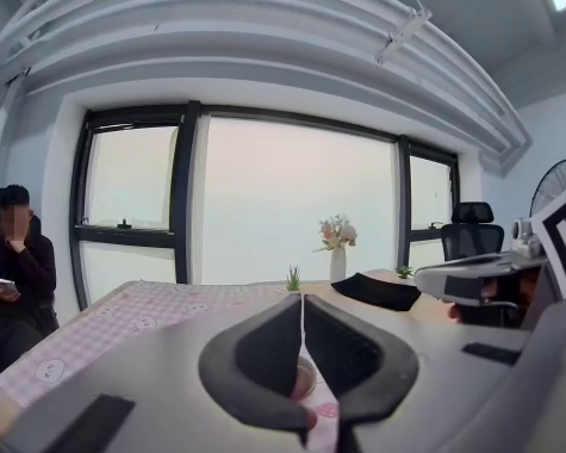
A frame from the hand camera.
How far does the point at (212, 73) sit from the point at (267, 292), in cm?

Best guess: 115.5cm.

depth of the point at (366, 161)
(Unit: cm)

The depth is 130.9cm.

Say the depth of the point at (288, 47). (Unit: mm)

Its depth is about 748mm.

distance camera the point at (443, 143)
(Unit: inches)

Around 49.3in.

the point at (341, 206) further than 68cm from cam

Yep.

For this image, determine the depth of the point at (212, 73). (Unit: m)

About 0.759m from the camera.

